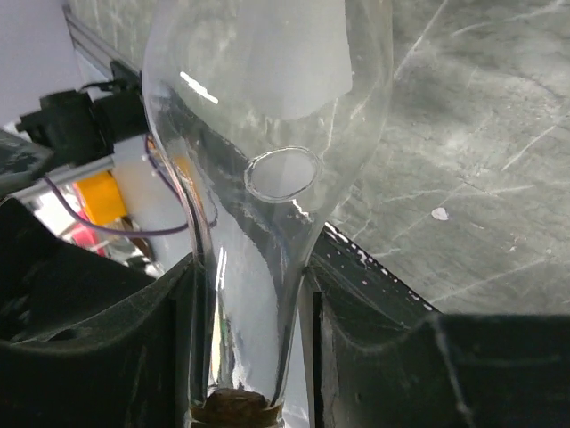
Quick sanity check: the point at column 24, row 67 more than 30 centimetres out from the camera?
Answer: Yep.
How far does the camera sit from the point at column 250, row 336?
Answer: Close to 12.6 centimetres.
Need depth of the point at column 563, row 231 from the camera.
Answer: Somewhere near 19.0 centimetres.
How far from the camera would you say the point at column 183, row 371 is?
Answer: I'd say 11.8 centimetres.
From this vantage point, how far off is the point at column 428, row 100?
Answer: 21.3 centimetres or so.
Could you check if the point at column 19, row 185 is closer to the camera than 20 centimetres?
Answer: Yep.
